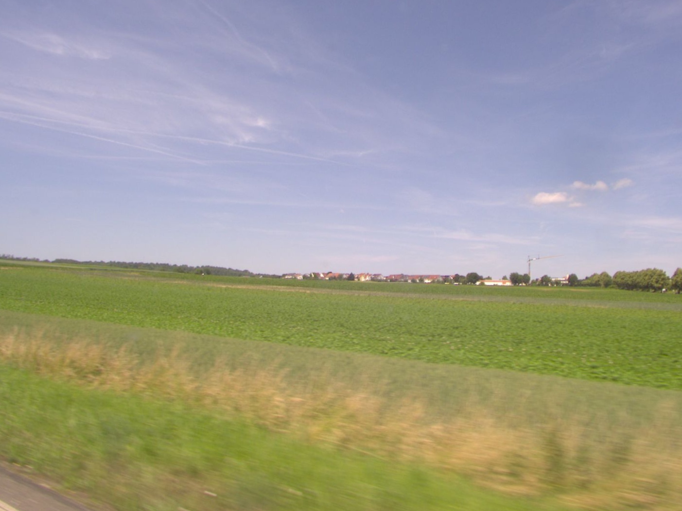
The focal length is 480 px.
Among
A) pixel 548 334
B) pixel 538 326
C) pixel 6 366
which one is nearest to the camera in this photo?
pixel 6 366

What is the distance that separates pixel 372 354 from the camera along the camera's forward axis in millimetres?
16419

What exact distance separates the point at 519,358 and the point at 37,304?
36.0 metres

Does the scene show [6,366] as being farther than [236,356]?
No

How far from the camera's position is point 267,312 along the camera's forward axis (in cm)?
3676

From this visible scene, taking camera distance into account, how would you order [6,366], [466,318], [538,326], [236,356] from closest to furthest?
[6,366], [236,356], [538,326], [466,318]

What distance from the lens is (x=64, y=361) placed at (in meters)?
8.64

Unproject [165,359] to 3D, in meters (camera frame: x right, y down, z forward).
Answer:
(-4.91, 2.81, 13.76)

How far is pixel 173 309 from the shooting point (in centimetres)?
3816

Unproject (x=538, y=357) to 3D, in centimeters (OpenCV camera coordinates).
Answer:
(738, 366, 1726)

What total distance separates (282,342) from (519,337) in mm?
12448

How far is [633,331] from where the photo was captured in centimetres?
2984

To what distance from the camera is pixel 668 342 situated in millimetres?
23730

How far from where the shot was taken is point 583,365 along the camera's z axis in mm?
15825

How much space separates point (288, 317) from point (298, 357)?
1826 centimetres

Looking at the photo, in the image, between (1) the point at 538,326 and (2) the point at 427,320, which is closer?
(1) the point at 538,326

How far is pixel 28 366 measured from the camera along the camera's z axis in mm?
7554

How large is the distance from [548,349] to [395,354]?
7387mm

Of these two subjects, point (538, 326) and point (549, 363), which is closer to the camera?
point (549, 363)

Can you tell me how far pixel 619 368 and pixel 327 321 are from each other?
696 inches

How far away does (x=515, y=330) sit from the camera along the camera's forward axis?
2750cm

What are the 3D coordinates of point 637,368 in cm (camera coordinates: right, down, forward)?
(990, 363, 1522)

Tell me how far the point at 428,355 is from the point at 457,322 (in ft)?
49.8
